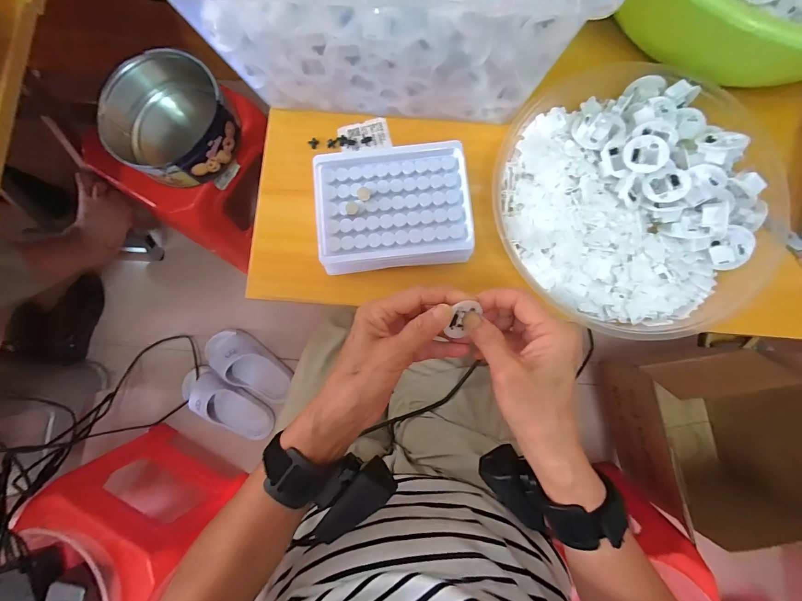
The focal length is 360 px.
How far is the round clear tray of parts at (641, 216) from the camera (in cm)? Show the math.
Edge pixels: (493, 200), (790, 200)
Actual size ≈ 24.9 cm
Apparent size = 790 - 493 = 297 px
Distance from the camera = focal length · actual size / apparent size = 360 · 24.9 / 297 = 30.2 cm
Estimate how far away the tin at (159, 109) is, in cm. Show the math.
Edge pixels: (96, 125), (239, 125)
Actual size ≈ 23.8 cm
Apparent size = 239 - 96 = 143 px
Distance from the camera = focal length · actual size / apparent size = 360 · 23.8 / 143 = 59.9 cm
